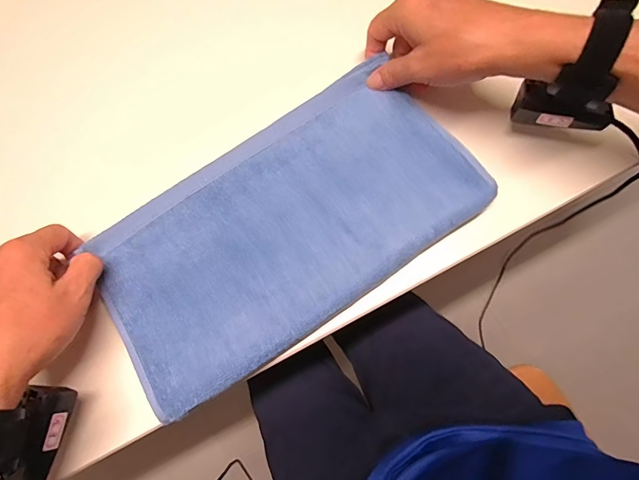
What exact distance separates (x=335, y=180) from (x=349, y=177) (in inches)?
0.50

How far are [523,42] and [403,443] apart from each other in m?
0.439

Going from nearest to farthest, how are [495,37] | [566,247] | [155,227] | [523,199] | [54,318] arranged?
[54,318] < [495,37] < [155,227] < [523,199] < [566,247]

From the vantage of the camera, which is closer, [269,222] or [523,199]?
[269,222]

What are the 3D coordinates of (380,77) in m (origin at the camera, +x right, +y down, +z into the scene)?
(0.055, -0.150, 0.383)

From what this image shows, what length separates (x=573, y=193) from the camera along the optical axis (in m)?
0.442

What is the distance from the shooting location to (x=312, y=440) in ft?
1.692

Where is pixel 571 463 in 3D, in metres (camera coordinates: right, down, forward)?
(0.196, 0.175, 0.320)

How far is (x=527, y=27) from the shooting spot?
0.292m

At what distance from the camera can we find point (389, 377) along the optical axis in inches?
21.50

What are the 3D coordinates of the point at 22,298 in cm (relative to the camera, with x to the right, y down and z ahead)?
(-19.7, 3.9, 25.5)

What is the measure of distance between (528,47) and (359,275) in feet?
0.654

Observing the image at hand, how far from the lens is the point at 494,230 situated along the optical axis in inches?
19.49

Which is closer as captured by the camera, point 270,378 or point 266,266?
point 266,266

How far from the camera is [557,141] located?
41.2 cm

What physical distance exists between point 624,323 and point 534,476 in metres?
1.451

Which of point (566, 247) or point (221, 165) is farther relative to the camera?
point (566, 247)

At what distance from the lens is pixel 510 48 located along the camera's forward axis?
0.968 ft

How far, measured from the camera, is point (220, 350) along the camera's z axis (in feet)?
1.024

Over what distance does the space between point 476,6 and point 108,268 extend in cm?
35.8

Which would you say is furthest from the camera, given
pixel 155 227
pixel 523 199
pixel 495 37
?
pixel 523 199

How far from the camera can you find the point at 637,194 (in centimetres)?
128.5

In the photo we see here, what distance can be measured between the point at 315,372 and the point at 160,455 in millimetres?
579
